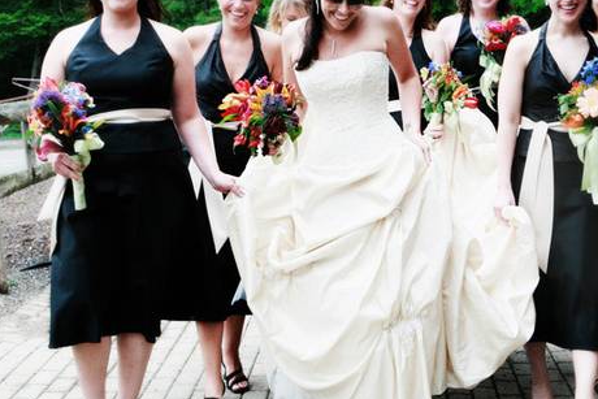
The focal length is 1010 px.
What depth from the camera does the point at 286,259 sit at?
4816 millimetres

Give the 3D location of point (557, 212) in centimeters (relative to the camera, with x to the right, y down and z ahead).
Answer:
(130, 7, 507)

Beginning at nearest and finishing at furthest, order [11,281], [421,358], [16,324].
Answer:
1. [421,358]
2. [16,324]
3. [11,281]

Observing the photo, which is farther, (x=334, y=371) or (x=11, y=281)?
(x=11, y=281)

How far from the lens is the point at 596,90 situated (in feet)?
15.4

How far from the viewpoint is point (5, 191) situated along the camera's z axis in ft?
36.3

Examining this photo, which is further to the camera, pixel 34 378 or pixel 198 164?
pixel 34 378

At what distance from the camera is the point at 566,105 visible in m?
4.83

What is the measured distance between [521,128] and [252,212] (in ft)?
4.86

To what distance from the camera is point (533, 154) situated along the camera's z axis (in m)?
5.10

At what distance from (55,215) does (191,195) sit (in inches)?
25.4

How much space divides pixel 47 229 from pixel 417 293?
7.13 metres

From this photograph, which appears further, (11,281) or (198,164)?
(11,281)

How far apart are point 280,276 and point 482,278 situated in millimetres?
982

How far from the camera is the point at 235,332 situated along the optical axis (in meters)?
5.99

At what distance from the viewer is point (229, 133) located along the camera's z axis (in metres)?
5.72

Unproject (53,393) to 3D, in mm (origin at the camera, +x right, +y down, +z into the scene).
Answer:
(-1370, 1079, 5862)

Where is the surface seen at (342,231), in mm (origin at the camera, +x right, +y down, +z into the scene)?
(204, 150, 4729)

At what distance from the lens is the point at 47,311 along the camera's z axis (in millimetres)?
7730

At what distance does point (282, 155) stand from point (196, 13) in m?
30.1

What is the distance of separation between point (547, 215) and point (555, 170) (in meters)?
0.23

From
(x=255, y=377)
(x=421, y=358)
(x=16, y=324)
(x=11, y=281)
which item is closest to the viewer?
(x=421, y=358)

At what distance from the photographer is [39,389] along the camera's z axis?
593 cm
